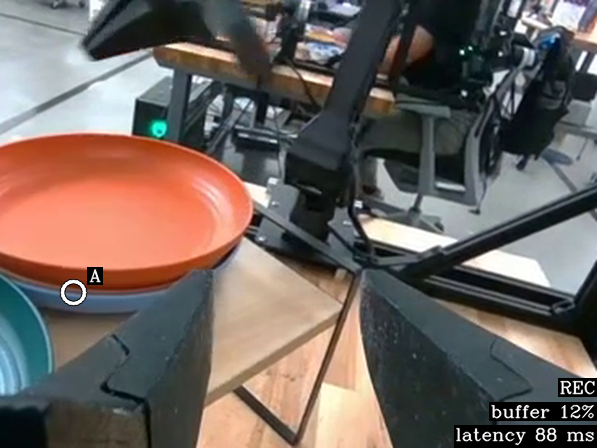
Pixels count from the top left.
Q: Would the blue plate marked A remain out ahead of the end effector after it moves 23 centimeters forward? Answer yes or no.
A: no
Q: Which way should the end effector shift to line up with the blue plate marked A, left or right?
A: left
